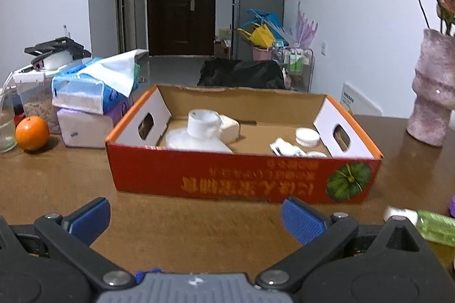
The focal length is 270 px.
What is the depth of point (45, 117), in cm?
44.2
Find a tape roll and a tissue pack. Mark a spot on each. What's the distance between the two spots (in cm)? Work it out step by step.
Tape roll: at (205, 122), depth ≈ 34.3 cm
Tissue pack: at (76, 90), depth ≈ 37.7 cm
Offset across the image ≈ 19.9 cm
Depth offset = 37.7 - 34.3 = 3.4 cm
Distance = √(offset across the image² + depth offset²) = √(19.9² + 3.4²) = 20.2 cm
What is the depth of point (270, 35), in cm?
235.5
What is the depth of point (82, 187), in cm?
32.7
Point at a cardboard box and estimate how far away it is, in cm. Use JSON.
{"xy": [143, 166], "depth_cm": 29.7}
